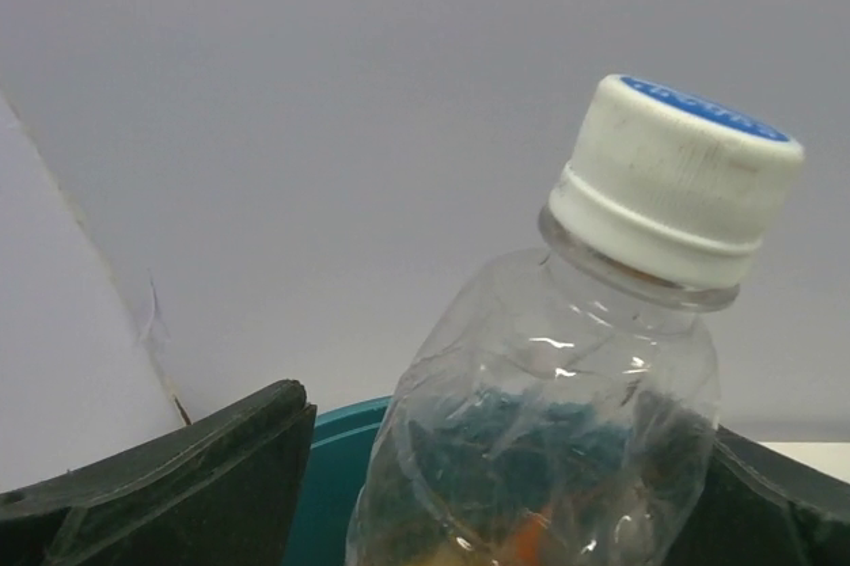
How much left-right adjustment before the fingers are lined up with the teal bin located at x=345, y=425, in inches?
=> From here, 2.1 inches to the left.
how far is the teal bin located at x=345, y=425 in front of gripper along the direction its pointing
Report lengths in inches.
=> 1.5 inches more.
